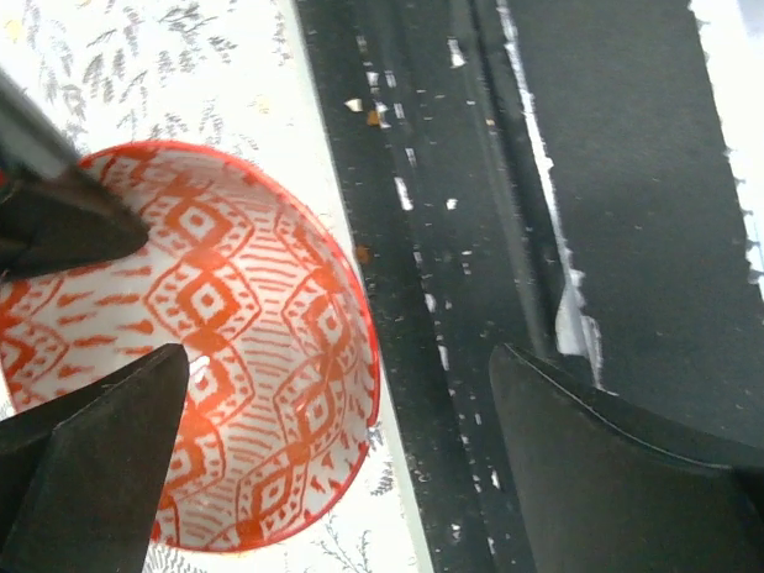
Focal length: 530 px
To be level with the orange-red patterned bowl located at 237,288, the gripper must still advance 3 centimeters.
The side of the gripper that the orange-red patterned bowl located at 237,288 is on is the left.
